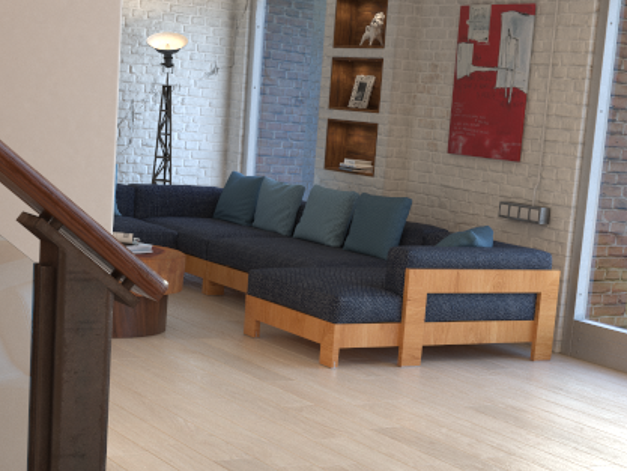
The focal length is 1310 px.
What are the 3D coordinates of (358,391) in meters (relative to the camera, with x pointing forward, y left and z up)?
(6.33, -0.22, -0.76)

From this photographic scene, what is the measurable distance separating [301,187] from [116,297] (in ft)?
24.7

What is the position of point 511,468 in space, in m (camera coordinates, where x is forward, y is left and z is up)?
(5.09, -0.78, -0.92)

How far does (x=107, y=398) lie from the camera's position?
2.06m

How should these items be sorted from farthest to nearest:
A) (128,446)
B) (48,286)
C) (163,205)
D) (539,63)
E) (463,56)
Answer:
(163,205) → (463,56) → (539,63) → (128,446) → (48,286)

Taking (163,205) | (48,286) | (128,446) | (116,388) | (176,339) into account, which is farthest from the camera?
(163,205)

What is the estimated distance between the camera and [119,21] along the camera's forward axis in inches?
120

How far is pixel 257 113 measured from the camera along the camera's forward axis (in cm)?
1134

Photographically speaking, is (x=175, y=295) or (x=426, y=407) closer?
(x=426, y=407)

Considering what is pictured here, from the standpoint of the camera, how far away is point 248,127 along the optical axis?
11.3m

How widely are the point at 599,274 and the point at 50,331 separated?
6.02 metres

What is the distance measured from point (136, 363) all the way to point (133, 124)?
4.83 m

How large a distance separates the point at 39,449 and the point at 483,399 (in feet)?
14.9

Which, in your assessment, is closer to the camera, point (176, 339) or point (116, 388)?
point (116, 388)

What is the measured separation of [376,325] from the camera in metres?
6.96

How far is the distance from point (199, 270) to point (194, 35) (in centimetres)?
285

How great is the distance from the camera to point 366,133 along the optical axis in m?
9.70

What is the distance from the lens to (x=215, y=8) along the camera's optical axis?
11425 millimetres

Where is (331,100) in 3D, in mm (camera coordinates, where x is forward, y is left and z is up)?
(9809, -139, 981)

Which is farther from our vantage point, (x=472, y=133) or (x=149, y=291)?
(x=472, y=133)

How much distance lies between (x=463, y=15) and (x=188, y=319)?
267 centimetres

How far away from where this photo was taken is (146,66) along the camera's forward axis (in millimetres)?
11170

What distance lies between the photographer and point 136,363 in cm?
663
